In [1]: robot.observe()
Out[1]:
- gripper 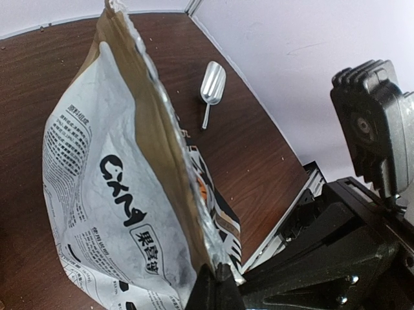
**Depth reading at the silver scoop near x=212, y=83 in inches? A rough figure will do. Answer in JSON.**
{"estimate_in": 19}

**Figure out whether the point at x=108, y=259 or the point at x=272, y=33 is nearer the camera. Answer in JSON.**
{"estimate": "point at x=108, y=259"}

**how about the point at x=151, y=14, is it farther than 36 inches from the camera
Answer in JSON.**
{"estimate": false}

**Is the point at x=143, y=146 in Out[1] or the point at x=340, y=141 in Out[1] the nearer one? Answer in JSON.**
{"estimate": "point at x=143, y=146 in Out[1]"}

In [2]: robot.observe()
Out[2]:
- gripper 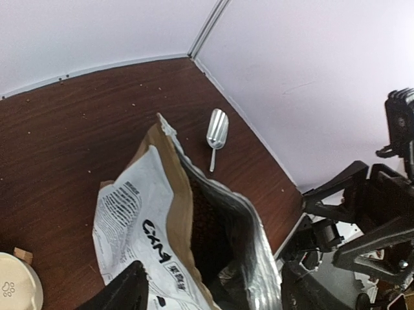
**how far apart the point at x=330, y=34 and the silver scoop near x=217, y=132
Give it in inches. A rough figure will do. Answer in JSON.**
{"estimate_in": 17}

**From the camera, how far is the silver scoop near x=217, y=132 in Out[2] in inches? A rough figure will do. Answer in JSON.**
{"estimate_in": 22}

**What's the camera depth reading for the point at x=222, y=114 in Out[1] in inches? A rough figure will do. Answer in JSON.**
{"estimate_in": 21}

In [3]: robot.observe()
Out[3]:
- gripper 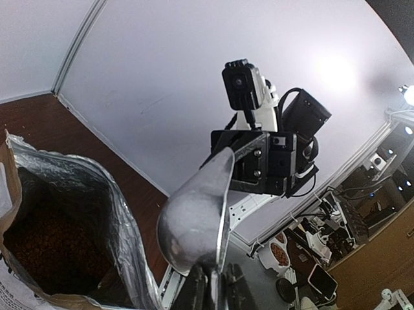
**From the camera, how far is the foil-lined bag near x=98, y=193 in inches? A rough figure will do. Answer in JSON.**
{"estimate_in": 8}

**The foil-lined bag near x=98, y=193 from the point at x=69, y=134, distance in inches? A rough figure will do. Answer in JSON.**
{"estimate_in": 21}

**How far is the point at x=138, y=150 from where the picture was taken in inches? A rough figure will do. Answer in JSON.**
{"estimate_in": 29}

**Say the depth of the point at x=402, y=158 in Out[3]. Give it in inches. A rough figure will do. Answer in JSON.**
{"estimate_in": 20}

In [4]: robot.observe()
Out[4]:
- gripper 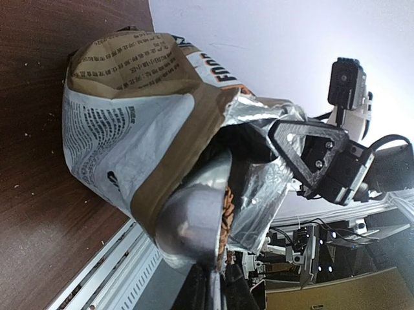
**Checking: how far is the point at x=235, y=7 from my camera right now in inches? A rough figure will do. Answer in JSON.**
{"estimate_in": 22}

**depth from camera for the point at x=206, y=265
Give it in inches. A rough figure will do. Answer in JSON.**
{"estimate_in": 3}

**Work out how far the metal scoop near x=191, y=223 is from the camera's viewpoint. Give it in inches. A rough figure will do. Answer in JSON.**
{"estimate_in": 4}

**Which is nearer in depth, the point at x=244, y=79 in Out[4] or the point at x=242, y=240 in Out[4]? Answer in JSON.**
{"estimate": "point at x=242, y=240 in Out[4]"}

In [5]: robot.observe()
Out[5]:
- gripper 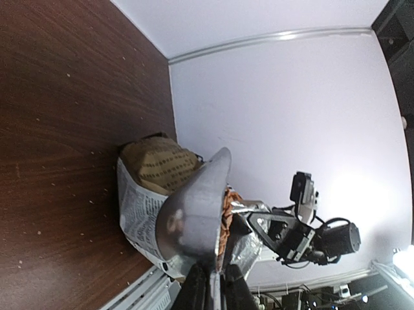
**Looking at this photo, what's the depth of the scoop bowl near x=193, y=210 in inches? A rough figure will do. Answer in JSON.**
{"estimate_in": 4}

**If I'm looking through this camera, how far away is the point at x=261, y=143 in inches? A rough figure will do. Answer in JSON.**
{"estimate_in": 32}

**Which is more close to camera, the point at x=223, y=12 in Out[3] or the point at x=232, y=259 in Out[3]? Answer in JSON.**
{"estimate": "point at x=223, y=12 in Out[3]"}

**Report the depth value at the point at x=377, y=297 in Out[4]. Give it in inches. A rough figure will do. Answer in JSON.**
{"estimate_in": 72}

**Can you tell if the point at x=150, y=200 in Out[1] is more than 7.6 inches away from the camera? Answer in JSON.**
{"estimate": false}

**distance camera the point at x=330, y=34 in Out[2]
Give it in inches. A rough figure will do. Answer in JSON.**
{"estimate_in": 19}

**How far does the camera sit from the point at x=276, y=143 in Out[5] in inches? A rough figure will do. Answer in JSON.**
{"estimate_in": 31}

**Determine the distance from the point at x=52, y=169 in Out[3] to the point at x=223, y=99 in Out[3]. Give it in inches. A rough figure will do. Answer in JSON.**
{"estimate_in": 21}

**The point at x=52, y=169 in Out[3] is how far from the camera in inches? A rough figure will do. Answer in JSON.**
{"estimate_in": 7}

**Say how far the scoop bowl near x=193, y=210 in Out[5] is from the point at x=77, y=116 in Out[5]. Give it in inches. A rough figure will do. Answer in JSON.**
{"estimate_in": 14}

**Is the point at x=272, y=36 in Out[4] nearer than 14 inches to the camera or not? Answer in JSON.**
{"estimate": false}

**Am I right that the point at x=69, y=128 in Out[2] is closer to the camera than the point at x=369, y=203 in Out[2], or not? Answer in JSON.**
{"estimate": false}

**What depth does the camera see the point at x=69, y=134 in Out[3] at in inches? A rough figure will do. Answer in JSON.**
{"estimate_in": 23}

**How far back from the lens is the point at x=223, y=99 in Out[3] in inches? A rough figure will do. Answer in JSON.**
{"estimate_in": 25}

